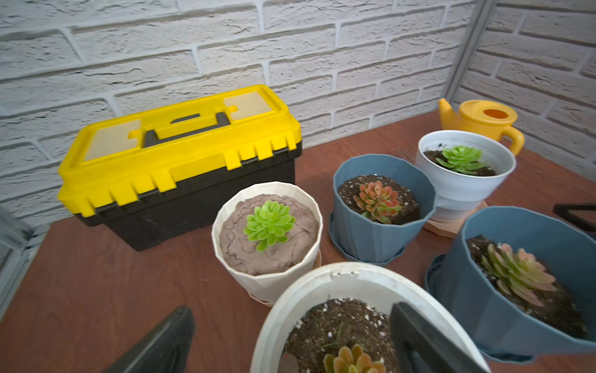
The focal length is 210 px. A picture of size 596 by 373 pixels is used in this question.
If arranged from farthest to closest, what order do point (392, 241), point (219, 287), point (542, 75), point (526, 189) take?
point (542, 75)
point (526, 189)
point (219, 287)
point (392, 241)

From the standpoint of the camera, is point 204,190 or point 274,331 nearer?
point 274,331

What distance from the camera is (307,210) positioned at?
30.2cm

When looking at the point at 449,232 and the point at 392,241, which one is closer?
the point at 392,241

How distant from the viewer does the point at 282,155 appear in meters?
0.376

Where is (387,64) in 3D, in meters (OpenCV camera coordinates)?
(0.259, -0.328, 0.574)

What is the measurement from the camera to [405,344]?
8.3 cm

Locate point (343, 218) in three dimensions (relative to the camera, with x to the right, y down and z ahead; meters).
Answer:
(0.070, 0.034, 0.293)

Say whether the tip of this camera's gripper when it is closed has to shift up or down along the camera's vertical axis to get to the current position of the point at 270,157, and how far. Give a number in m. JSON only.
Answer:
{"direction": "up", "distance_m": 0.108}

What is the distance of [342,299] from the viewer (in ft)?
0.723

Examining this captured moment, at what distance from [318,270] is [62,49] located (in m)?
0.508

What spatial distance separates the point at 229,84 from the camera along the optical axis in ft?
1.503

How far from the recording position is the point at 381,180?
35.6cm

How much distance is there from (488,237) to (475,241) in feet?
0.067

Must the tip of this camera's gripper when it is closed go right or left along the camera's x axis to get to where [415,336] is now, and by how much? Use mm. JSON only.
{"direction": "right", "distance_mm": 44}

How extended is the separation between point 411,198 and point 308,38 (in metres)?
0.385

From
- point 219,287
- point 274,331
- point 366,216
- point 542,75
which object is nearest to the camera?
point 274,331

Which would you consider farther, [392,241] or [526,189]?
[526,189]

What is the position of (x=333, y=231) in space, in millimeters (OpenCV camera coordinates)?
(71, 66, 376)

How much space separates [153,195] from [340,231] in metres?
0.290

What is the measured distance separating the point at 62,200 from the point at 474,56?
0.983 m

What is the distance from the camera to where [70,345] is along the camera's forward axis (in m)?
0.298

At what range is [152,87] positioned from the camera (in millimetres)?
411

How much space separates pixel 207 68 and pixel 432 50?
2.031ft

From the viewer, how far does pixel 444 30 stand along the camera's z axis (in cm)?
58.0

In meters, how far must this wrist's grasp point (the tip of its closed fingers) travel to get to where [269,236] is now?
0.174

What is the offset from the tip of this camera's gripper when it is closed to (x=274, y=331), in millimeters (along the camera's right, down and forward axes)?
(-16, 61, 84)
